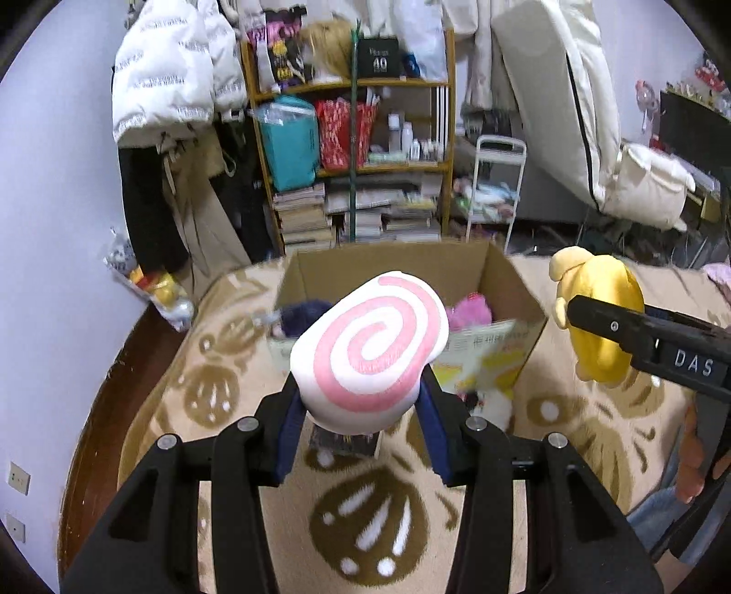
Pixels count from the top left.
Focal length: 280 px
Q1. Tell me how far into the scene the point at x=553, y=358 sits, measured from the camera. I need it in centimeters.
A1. about 30.3 cm

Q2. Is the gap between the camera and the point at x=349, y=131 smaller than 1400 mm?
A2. yes

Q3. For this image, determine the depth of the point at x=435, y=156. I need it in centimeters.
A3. about 95.0 cm

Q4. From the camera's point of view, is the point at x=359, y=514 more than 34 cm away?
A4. no

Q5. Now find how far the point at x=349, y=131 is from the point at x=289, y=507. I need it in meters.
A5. about 0.952 m

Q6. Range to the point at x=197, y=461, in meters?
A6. about 0.061 m

